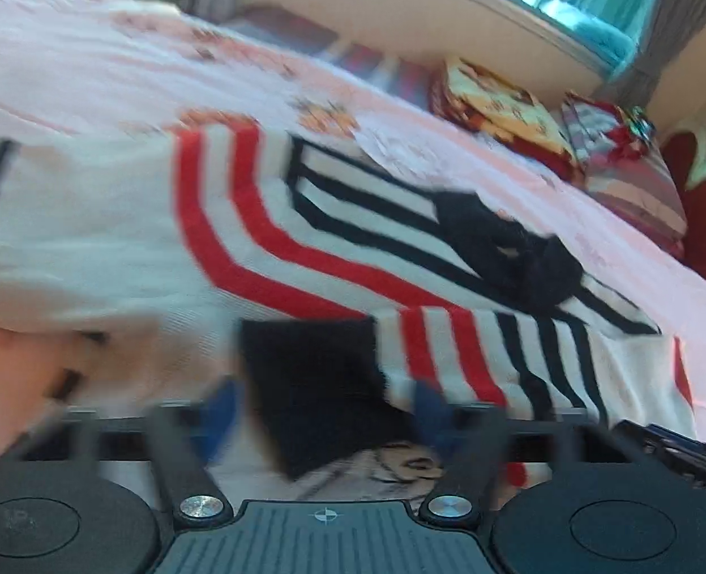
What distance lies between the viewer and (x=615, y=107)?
1364mm

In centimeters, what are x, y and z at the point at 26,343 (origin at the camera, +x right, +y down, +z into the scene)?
(-14.9, 2.6, 15.2)

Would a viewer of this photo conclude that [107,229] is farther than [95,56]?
No

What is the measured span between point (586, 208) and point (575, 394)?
0.320 m

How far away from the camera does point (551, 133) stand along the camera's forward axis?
123.7cm

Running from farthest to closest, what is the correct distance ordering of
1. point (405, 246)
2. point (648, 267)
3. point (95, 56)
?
point (648, 267), point (95, 56), point (405, 246)

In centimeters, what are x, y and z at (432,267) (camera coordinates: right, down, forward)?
(5.4, -1.3, 28.4)

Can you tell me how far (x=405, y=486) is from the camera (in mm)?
176

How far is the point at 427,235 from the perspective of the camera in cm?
30.7

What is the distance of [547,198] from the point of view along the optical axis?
1.462ft

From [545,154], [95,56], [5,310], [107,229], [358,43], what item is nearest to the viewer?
[5,310]

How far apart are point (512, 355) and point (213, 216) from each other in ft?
0.653

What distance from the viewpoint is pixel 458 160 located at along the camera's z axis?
41.9 cm

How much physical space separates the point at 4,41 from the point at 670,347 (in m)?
0.775

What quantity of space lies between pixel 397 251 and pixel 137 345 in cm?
17.5

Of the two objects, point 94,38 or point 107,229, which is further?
point 94,38

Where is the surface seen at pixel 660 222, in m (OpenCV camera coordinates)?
(1.032, -0.209, 1.130)

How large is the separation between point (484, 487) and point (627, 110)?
73.45 inches

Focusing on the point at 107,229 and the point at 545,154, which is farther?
the point at 545,154

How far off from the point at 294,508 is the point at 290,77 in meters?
0.441

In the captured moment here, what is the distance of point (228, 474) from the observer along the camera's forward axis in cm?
15.3

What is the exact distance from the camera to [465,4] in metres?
1.478

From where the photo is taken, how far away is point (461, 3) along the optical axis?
4.844ft
